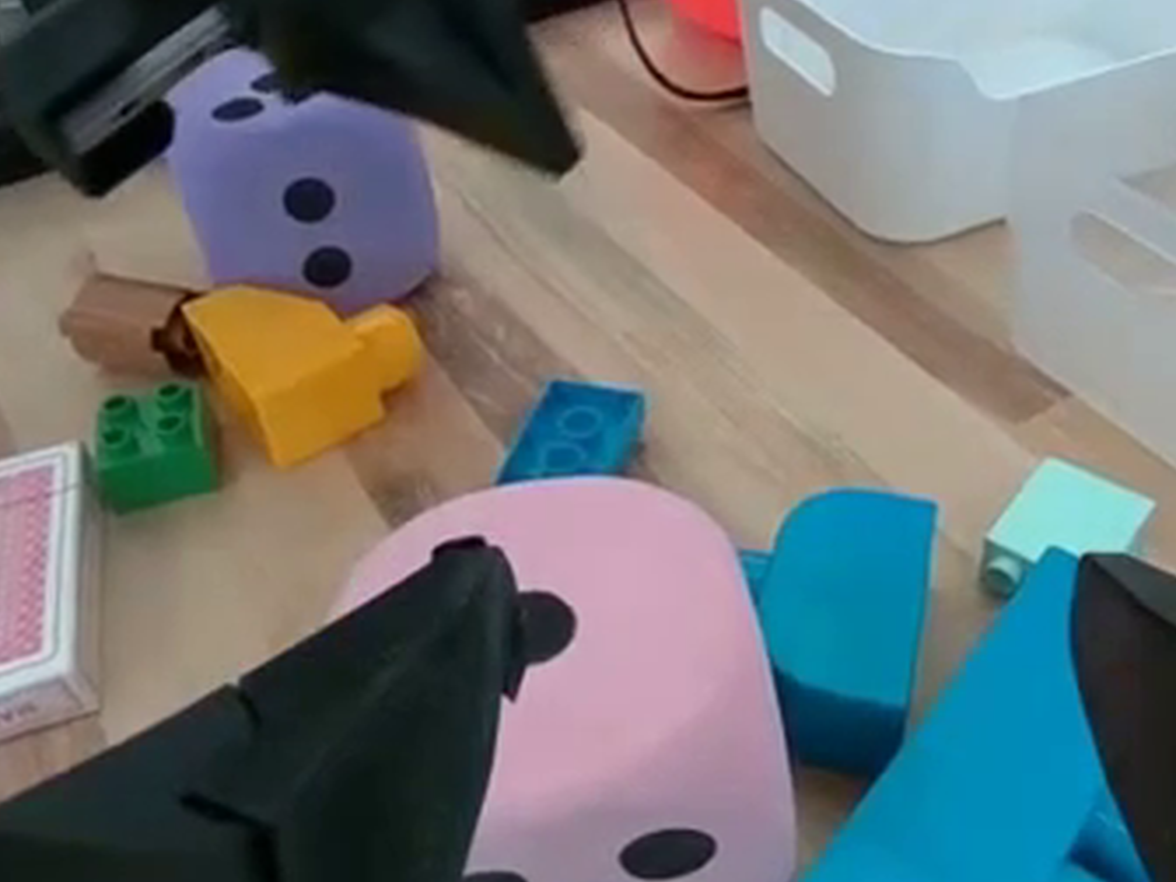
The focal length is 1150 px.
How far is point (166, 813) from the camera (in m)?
0.059
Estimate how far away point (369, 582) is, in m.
0.227
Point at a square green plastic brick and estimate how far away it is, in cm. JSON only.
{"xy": [152, 453], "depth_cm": 34.2}
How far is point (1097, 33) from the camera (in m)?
0.536
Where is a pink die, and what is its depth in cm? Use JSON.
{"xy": [635, 834], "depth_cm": 19.4}
